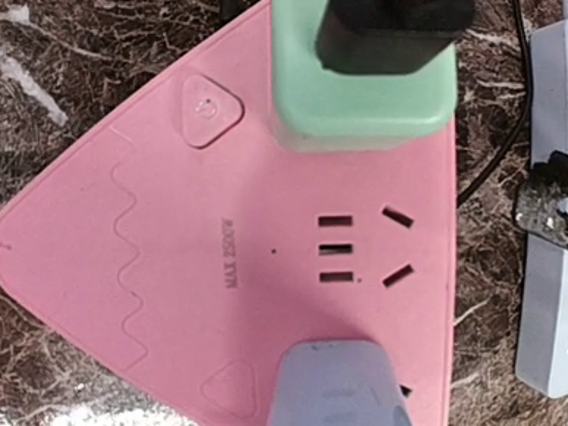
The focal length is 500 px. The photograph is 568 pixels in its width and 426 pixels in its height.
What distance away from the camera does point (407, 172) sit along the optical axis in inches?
4.30

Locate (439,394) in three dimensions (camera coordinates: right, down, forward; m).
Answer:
(0.038, 0.045, 0.115)

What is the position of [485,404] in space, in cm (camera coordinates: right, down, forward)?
(9.6, 9.4, 21.9)

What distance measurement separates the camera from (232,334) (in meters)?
0.113

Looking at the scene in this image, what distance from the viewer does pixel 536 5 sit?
208 millimetres

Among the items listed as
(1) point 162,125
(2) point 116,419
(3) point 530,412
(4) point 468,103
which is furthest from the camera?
(3) point 530,412

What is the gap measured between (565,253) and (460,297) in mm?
50

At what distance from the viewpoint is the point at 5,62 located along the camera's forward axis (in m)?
0.147

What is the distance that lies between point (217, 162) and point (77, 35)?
8.6 cm

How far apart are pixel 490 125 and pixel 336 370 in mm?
152

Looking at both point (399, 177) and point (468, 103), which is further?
point (468, 103)

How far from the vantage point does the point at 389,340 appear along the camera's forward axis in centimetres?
11.3

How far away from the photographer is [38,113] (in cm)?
15.2

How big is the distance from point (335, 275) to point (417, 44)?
0.067 meters

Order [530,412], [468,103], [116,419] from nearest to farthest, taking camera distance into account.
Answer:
[116,419], [468,103], [530,412]

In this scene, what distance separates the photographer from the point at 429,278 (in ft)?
0.367

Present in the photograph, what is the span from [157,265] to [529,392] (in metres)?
0.209

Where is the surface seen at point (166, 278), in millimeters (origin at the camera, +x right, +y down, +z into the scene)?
(-26, 15, 111)

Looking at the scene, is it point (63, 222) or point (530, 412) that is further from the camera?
point (530, 412)

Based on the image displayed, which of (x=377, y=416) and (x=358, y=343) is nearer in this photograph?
(x=377, y=416)

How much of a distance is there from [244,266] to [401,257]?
35 millimetres

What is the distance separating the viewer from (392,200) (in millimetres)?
110

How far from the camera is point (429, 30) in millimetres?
51
